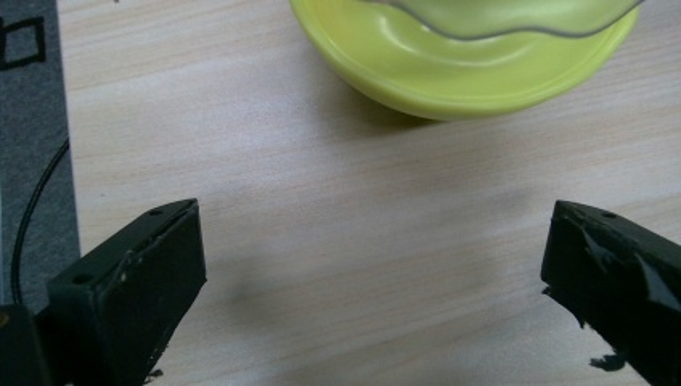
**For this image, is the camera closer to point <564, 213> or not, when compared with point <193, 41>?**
yes

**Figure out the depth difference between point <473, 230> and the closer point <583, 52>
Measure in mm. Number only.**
42

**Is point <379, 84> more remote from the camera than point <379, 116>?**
no

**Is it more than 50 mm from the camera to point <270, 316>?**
yes

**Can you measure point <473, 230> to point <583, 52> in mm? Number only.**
59

